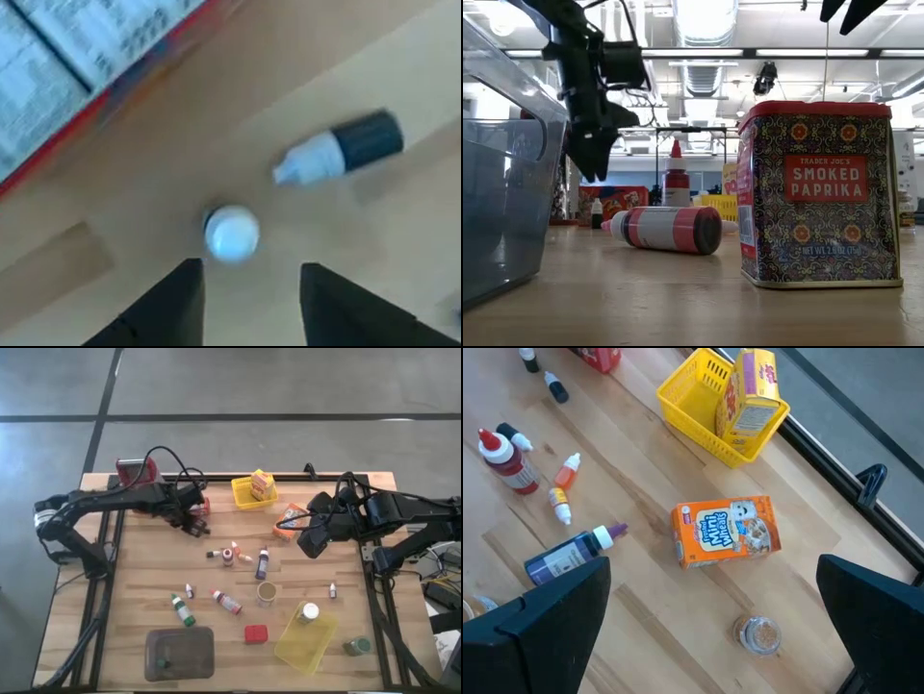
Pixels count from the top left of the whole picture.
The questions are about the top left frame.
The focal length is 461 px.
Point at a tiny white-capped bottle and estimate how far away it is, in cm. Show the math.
Position in the image: (230, 233)
Opposite edges: (232, 206), (232, 262)
Span in the image = 262 - 206 = 56 px
True span ≈ 2.0 cm
Depth = focal length * true span / span in the image = 461 * 2.0 / 56 = 16.5 cm
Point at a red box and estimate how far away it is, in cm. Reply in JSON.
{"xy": [72, 39], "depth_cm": 10.1}
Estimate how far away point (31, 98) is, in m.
0.103
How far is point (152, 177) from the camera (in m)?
0.181
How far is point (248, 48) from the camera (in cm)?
17.7
